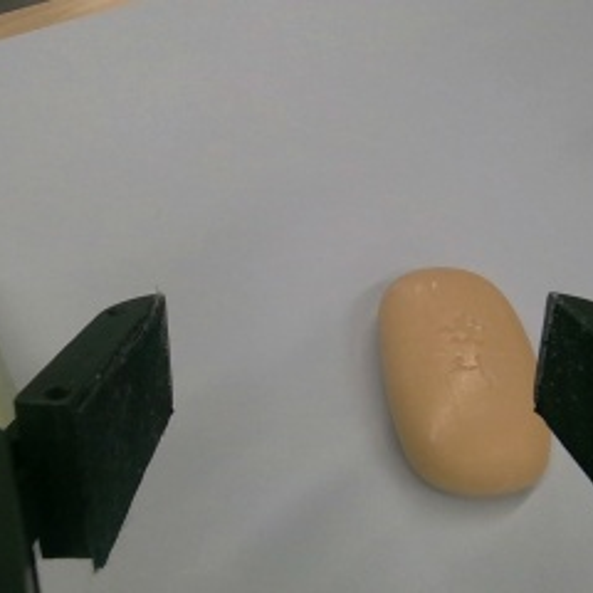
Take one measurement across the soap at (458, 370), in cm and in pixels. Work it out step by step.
Actual size ≈ 8.8 cm
Edges: (438, 268), (484, 498)
Size in pixels = √((484 − 438)² + (498 − 268)²) = 235 px
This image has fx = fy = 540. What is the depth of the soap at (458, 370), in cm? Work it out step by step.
Distance from the camera = focal length × actual size ÷ size in pixels = 540 × 8.8 ÷ 235 = 20.2 cm
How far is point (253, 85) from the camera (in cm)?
32.4
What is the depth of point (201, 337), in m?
0.22
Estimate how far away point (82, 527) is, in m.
0.07
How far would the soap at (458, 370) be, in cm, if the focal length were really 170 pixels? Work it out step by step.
Distance from the camera = focal length × actual size ÷ size in pixels = 170 × 8.8 ÷ 235 = 6.4 cm
